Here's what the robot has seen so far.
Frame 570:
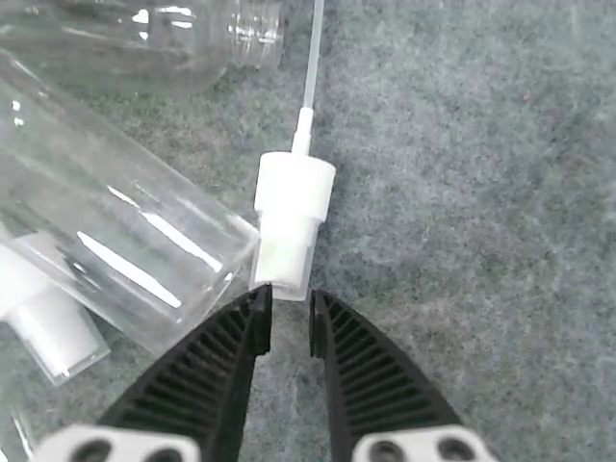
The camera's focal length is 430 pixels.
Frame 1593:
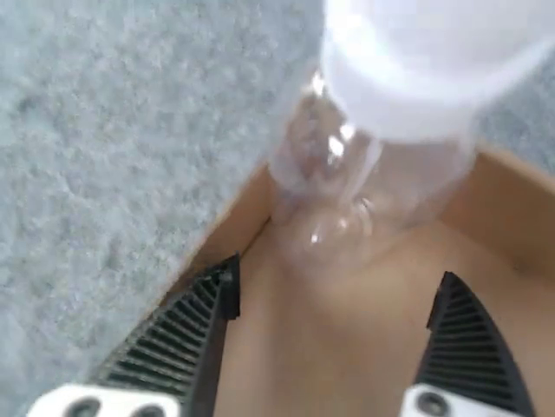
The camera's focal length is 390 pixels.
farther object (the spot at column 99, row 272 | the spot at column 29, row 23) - the spot at column 29, row 23
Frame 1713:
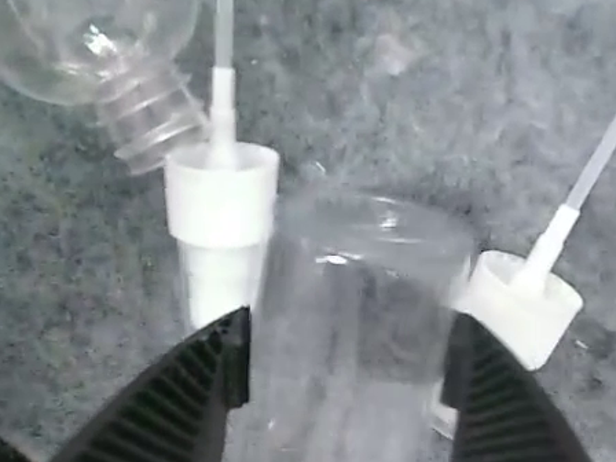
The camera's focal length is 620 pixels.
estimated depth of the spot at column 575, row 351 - 0.15 m
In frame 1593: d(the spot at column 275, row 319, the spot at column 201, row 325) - 0.10 m
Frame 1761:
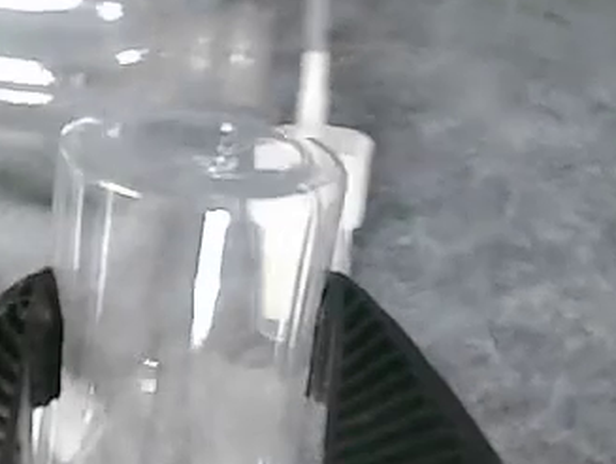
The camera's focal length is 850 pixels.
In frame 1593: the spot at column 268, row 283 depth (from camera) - 0.20 m
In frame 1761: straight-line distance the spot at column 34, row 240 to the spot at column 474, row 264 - 0.10 m
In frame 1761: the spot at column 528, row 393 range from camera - 0.20 m
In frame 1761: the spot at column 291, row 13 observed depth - 0.17 m
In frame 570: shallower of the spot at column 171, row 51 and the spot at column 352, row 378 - the spot at column 352, row 378
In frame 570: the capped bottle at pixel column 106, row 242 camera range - 0.14 m
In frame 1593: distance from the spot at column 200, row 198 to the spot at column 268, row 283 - 0.06 m
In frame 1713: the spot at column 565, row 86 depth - 0.13 m
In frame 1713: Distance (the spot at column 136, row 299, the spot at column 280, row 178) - 0.05 m
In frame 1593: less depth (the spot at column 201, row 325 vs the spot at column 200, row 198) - the spot at column 201, row 325
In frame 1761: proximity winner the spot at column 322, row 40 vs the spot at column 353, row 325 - the spot at column 353, row 325
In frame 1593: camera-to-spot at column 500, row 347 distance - 0.09 m
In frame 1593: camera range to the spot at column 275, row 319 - 0.19 m
